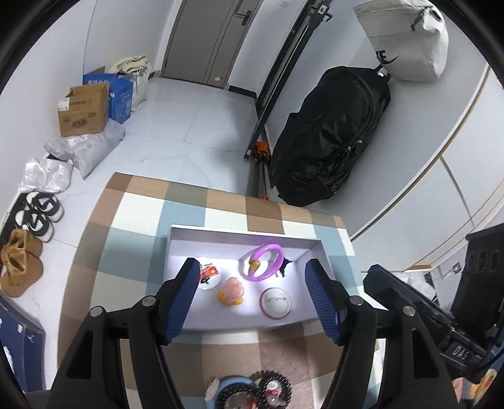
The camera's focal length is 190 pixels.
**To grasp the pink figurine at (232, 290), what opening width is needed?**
Approximately 2.6 cm.

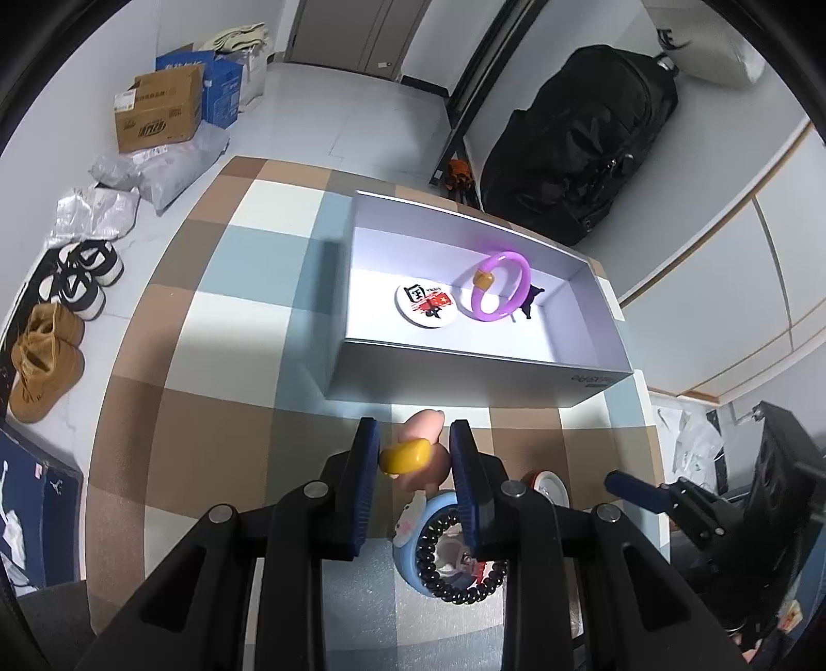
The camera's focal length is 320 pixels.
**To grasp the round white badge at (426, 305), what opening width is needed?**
Approximately 4.4 cm.

